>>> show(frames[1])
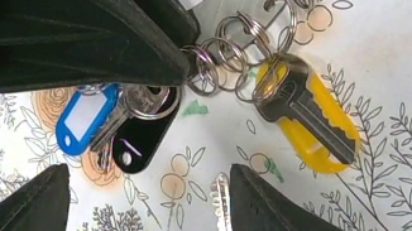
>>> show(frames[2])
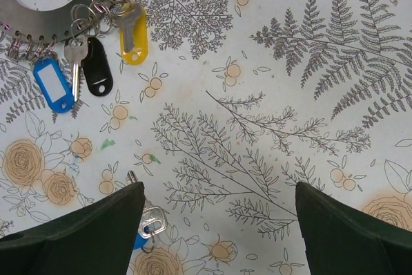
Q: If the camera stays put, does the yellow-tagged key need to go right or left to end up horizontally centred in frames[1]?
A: left
